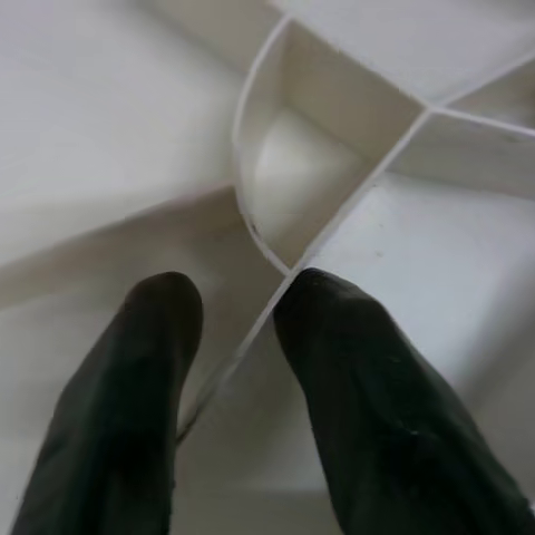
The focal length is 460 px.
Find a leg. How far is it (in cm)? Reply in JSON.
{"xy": [338, 334], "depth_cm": 7.1}
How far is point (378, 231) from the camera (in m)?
0.107
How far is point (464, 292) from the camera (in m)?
0.103
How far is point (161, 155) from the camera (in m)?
0.118
